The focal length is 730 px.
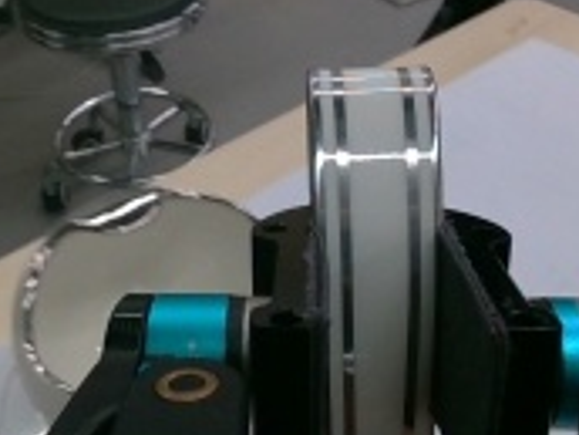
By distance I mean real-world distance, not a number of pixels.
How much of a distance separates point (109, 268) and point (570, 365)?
0.296 meters

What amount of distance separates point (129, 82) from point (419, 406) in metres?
1.349

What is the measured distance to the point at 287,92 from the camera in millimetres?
1849

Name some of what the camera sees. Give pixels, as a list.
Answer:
- utensil [371, 200]
- bowl [139, 288]

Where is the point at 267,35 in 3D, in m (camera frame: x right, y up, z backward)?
(-0.061, 0.512, -2.080)

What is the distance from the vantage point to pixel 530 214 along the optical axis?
0.519 metres

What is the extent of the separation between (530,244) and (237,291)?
0.225m

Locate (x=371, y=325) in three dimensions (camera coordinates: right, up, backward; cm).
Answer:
(1.0, -1.3, -8.7)

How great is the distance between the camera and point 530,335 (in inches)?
2.94

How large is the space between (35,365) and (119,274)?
65 mm

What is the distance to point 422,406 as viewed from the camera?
0.089 meters

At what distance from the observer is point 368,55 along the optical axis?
1997 millimetres

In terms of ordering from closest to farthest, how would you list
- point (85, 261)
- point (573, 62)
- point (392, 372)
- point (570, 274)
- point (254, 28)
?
point (392, 372)
point (85, 261)
point (570, 274)
point (573, 62)
point (254, 28)

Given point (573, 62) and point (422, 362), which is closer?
point (422, 362)

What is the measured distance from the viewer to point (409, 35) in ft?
6.839

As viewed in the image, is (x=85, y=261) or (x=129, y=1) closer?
(x=85, y=261)

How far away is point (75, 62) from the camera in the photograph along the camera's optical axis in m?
1.964

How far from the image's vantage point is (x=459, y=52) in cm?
72.3
